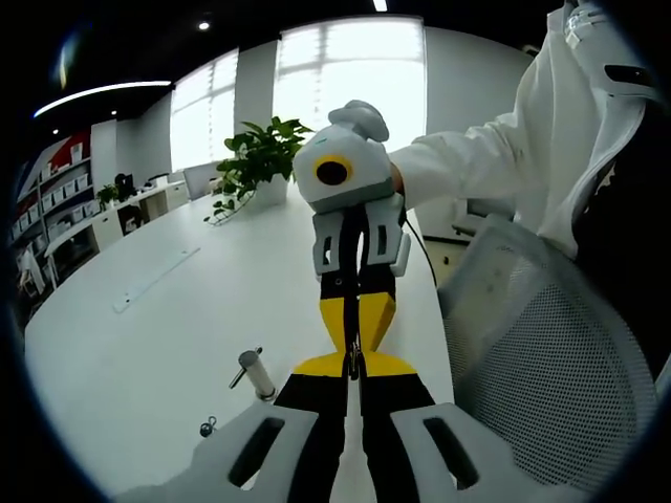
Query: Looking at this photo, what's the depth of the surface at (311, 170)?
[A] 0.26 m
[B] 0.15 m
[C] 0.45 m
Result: B
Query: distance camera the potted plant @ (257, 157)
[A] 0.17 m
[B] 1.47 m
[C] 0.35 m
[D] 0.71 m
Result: D
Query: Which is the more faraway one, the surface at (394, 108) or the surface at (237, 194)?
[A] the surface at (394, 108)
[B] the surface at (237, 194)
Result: A
